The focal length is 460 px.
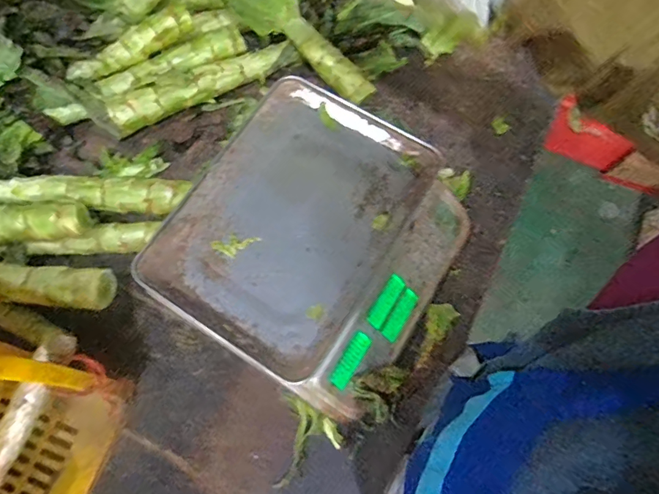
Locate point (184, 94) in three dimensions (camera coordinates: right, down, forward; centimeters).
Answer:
(-22.1, -23.2, 67.8)

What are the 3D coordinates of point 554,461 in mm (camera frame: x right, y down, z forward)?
(116, 112, 245)

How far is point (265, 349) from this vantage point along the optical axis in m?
0.485

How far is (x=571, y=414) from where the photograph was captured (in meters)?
0.256

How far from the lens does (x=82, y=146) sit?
69.6cm

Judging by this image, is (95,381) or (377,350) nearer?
(95,381)

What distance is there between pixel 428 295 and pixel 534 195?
0.235 metres

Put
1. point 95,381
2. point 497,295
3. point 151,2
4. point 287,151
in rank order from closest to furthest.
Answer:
point 95,381
point 287,151
point 497,295
point 151,2

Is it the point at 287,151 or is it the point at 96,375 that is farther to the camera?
the point at 287,151

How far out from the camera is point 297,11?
2.256 feet

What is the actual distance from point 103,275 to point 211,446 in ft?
0.811

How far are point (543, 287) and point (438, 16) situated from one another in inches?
15.46

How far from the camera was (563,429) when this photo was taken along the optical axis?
254 millimetres

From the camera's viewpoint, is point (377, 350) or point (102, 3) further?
point (102, 3)

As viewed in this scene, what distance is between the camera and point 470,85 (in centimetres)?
75.9

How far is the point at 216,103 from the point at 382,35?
0.298m

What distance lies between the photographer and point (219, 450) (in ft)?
1.799

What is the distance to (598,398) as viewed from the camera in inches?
9.78

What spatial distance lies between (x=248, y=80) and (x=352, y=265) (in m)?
0.387

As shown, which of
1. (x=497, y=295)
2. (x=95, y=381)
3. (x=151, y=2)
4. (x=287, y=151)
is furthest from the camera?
(x=151, y=2)

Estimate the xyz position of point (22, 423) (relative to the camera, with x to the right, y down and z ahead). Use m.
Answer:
(-0.288, 0.166, 0.407)

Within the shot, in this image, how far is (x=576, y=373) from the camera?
27.4 cm

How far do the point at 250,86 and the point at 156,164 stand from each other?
0.201 m
